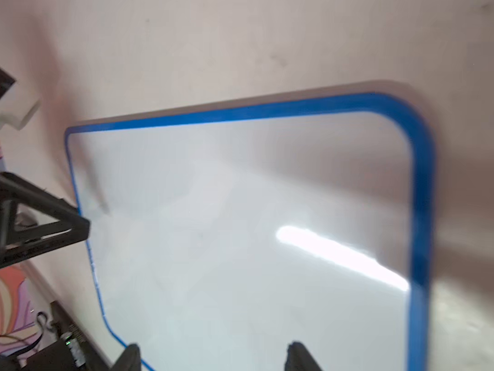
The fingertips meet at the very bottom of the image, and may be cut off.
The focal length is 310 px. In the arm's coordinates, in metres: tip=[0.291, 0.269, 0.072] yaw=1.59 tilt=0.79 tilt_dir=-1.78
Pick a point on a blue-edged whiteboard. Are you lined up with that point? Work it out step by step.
Blue-edged whiteboard: at (258, 212)
Going straight down, the gripper lands at: (319, 273)
Offset right in the picture ≈ -0.035 m
Offset up in the picture ≈ 0.019 m
Picture right, in the arm's axes = (cos(yaw), sin(yaw)) = (cos(1.59), sin(1.59)) = (-0.019, 1.000)
Picture up, in the arm's axes = (-sin(yaw), cos(yaw)) = (-1.000, -0.019)
Move = offset right × picture right + offset up × picture up = -0.035 × (-0.019, 1.000) + 0.019 × (-1.000, -0.019) = (-0.018, -0.035) m
Target = tip + move = (0.291, 0.269) + (-0.018, -0.035) = (0.273, 0.234) m
Length of the move = √((-0.018)² + (-0.035)²) = 0.039 m
Lined up (within 0.02 m)? 0.039 ≥ 0.02, so no
